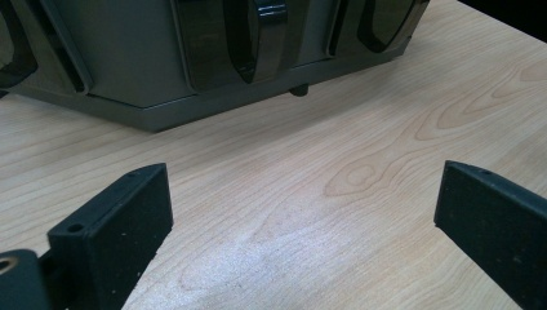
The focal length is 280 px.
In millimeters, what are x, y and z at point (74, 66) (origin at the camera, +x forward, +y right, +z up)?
(144, -103, 46)

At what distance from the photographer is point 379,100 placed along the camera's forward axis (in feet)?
0.78

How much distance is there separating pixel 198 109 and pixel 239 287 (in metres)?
0.12

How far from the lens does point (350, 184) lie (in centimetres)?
18.0

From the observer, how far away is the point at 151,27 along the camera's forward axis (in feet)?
0.44

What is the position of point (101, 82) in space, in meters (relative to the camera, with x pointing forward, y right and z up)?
(0.156, -0.096, 0.041)

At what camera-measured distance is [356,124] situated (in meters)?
0.21

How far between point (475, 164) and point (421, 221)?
73 mm

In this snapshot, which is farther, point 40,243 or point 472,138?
point 472,138

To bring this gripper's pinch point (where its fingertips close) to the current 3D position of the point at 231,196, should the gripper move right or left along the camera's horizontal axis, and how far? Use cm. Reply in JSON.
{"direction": "left", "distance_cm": 3.5}

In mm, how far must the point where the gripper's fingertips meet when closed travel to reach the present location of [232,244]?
63

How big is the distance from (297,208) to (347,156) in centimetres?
5.6

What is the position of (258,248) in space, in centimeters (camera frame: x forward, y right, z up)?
(14.8, -0.7, -5.0)

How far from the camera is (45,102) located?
20.1 cm

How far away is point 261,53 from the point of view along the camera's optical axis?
5.66 inches

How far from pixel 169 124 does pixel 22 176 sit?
8.8 cm

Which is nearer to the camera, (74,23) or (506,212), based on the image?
(506,212)

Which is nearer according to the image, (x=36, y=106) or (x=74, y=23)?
(x=74, y=23)

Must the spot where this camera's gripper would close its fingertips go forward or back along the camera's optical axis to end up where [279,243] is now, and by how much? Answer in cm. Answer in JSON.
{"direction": "forward", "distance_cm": 3.8}

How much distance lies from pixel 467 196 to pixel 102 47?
0.16 meters

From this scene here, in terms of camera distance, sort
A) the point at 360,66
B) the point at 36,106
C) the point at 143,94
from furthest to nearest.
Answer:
the point at 360,66 > the point at 36,106 > the point at 143,94

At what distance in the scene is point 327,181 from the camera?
17.9 cm

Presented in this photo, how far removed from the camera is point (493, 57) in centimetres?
30.4

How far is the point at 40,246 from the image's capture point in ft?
0.45

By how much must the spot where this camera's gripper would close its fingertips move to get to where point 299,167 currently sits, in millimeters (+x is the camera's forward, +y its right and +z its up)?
(72, 7, -2)

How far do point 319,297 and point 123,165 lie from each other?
0.14 m

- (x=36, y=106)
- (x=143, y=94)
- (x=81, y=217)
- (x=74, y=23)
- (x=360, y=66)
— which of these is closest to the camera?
(x=81, y=217)
